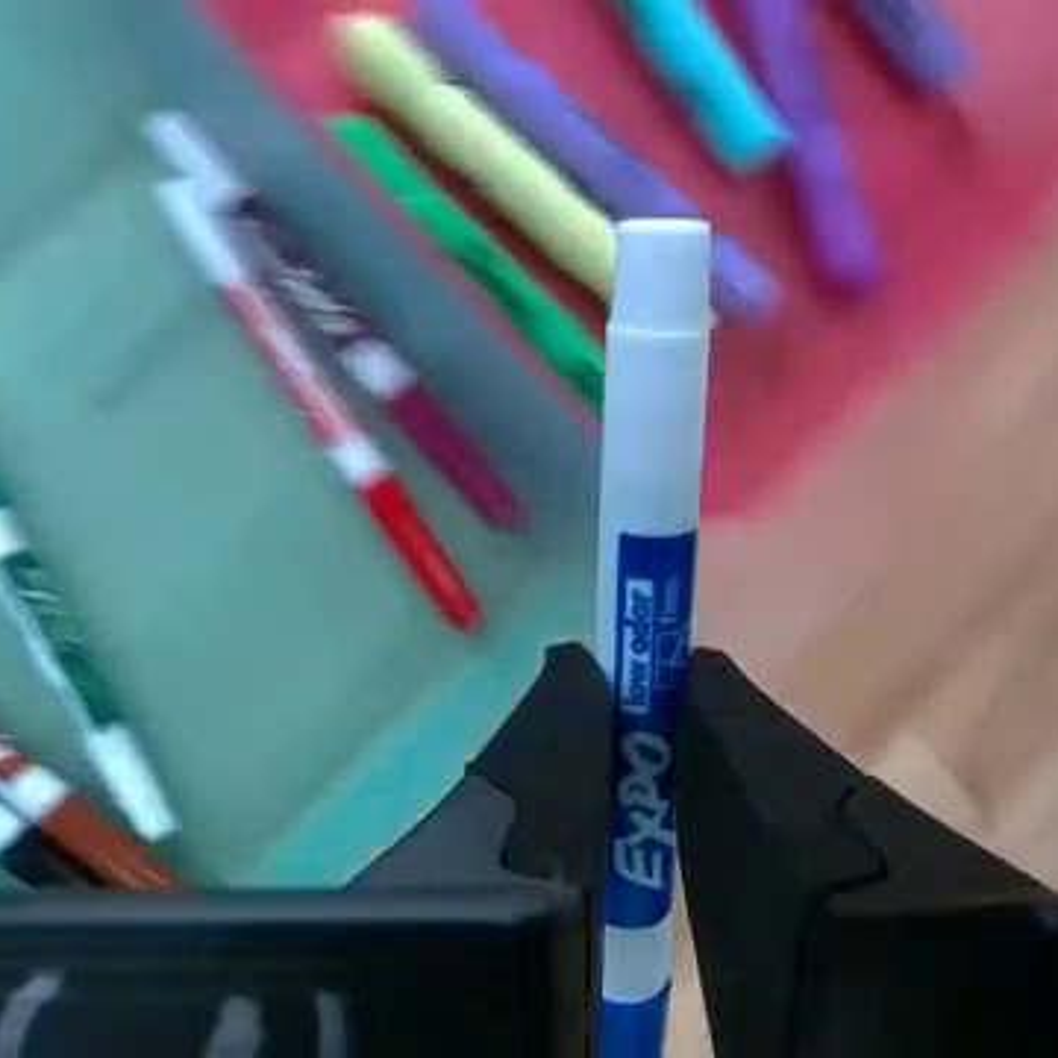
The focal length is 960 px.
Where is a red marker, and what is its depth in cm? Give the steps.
Position in the image: (339, 436)
Opposite edges: (165, 184), (475, 627)
Size in pixels = √((475 - 165)² + (627 - 184)²) = 541 px
Physical size ≈ 13.5 cm
Distance from the camera = focal length × physical size / size in pixels = 960 × 13.5 / 541 = 24.0 cm
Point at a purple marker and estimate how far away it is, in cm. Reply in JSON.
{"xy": [495, 72], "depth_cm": 24.3}
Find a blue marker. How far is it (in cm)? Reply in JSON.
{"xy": [648, 480], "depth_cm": 8.0}
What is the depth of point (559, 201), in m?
0.246
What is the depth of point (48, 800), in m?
0.228
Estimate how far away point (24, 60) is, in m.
0.233
